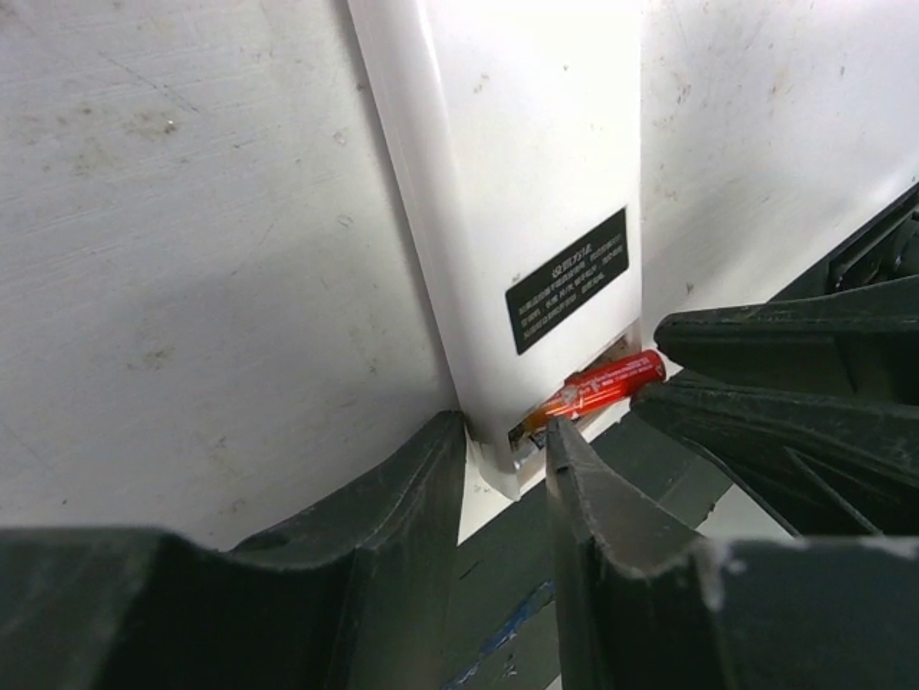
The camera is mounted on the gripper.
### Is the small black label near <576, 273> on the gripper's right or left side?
Pretty sure it's right.

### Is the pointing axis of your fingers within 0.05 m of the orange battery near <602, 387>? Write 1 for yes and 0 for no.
1

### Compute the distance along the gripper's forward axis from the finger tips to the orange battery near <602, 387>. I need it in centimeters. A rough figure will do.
Close to 1 cm.

